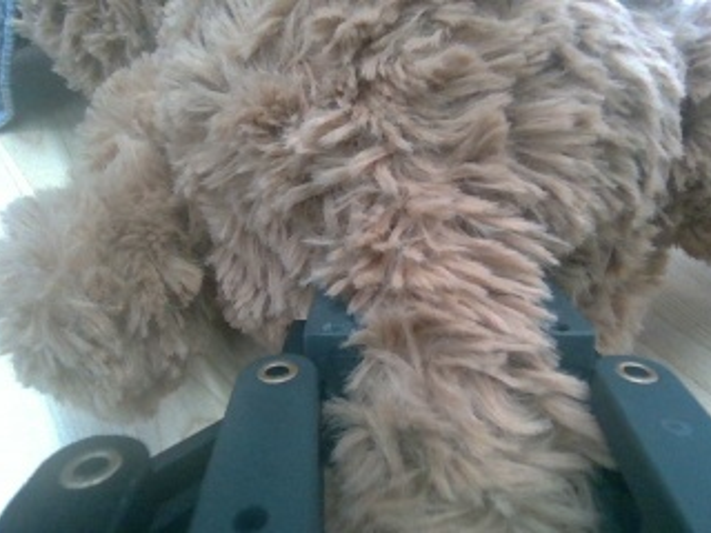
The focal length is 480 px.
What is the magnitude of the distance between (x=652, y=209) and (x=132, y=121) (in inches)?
4.54

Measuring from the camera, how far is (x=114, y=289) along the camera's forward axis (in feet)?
0.329

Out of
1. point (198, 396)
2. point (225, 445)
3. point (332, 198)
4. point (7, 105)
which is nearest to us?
point (225, 445)

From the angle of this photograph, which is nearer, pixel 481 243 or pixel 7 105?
pixel 481 243

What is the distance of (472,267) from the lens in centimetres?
7.3

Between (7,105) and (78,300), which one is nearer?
(78,300)

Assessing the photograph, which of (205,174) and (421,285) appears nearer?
(421,285)

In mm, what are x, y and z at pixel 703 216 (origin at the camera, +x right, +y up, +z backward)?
(72, 10, -95)

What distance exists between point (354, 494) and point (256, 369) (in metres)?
0.023

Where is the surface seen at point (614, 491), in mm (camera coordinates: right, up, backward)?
(35, -31, -63)

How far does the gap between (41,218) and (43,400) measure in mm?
79

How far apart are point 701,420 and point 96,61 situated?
0.232 meters

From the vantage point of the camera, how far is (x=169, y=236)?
10.9 centimetres

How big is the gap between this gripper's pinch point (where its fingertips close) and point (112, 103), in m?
0.093

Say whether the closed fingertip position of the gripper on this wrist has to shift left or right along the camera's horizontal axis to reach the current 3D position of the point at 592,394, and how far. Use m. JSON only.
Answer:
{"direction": "right", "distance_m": 0.019}

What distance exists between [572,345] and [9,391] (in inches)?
6.72

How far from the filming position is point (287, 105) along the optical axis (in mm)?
85

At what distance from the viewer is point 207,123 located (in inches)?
3.67

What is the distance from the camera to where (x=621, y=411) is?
0.200 feet

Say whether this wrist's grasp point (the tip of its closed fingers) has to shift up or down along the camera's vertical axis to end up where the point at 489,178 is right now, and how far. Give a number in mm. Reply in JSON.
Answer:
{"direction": "up", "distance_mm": 21}

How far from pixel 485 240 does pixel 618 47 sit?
0.041 meters

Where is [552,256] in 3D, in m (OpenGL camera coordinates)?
(0.033, 0.002, -0.078)

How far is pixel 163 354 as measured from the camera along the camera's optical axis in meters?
0.115

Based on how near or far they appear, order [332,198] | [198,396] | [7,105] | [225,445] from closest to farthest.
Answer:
[225,445] → [332,198] → [198,396] → [7,105]

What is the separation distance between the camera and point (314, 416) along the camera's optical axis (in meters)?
0.063

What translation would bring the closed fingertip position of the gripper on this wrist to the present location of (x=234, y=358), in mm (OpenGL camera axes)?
(-53, -22, -38)

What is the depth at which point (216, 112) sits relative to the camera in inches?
3.61
